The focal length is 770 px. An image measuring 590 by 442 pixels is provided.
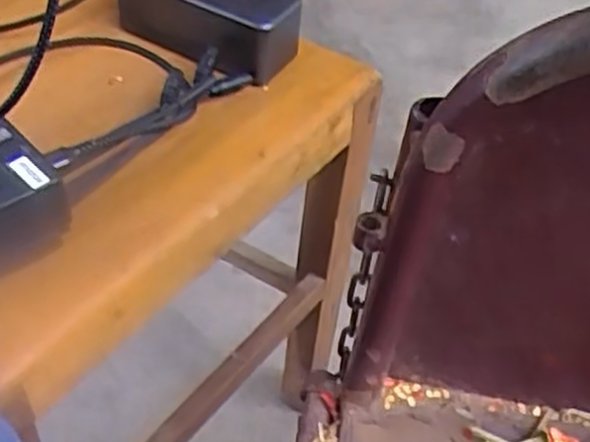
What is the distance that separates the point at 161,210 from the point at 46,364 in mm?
115

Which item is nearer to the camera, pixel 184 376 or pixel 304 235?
pixel 304 235

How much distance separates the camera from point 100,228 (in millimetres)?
443

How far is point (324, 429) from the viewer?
0.376 metres

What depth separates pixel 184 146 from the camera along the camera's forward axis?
0.500m

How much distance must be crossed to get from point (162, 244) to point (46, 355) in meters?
0.091

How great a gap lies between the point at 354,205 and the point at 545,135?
0.378 meters

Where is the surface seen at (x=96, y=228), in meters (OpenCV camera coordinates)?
(-0.115, 0.005, 0.442)

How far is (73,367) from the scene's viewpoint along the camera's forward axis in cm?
40.9

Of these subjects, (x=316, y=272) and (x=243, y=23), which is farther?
(x=316, y=272)

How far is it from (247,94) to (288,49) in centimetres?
4.7

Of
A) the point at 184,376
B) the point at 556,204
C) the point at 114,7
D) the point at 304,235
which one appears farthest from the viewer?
the point at 184,376

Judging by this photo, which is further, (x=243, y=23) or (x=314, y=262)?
(x=314, y=262)

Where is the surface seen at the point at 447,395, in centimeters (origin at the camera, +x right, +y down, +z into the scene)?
(7.7, 8.8, 39.0)

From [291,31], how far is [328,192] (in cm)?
13.4

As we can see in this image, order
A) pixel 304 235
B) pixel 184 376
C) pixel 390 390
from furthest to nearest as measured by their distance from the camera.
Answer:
1. pixel 184 376
2. pixel 304 235
3. pixel 390 390

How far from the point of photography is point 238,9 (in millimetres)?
527

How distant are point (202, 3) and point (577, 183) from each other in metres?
0.325

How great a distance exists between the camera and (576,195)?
0.291 meters

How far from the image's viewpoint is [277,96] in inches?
21.54

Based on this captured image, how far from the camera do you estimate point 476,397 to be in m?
0.390

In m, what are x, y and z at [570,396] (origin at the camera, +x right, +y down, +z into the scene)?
(0.136, 0.087, 0.384)

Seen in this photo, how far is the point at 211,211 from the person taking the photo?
1.528 ft
